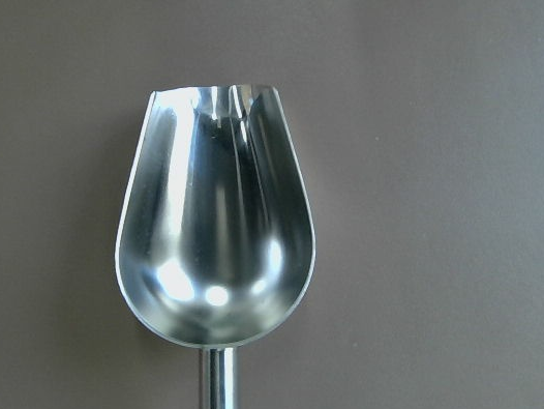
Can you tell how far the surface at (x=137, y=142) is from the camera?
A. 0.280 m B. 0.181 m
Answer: A. 0.280 m
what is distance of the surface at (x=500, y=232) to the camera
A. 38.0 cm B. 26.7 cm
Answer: B. 26.7 cm
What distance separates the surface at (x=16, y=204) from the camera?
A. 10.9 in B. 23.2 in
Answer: A. 10.9 in
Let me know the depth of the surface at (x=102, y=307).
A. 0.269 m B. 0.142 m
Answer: A. 0.269 m
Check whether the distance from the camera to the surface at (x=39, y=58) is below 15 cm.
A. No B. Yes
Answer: A. No
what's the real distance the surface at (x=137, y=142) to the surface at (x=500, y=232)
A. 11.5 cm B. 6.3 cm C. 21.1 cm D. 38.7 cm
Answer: C. 21.1 cm
